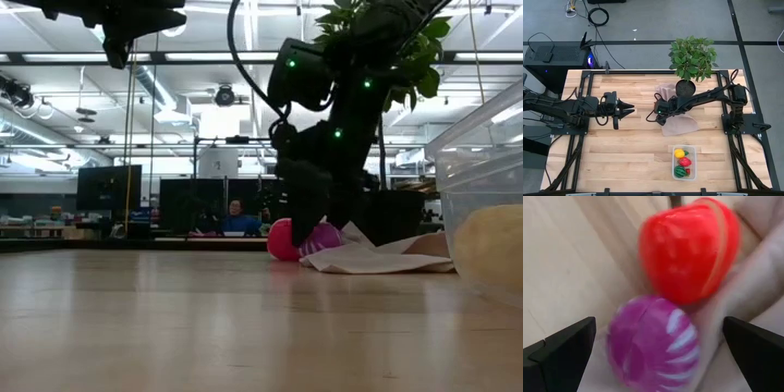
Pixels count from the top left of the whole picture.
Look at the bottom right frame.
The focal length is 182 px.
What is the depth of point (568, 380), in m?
0.077
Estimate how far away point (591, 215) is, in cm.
13.7
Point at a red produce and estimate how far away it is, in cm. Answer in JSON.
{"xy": [688, 247], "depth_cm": 9.1}
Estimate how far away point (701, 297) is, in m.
0.107
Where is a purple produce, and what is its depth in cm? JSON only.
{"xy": [649, 342], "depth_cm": 8.6}
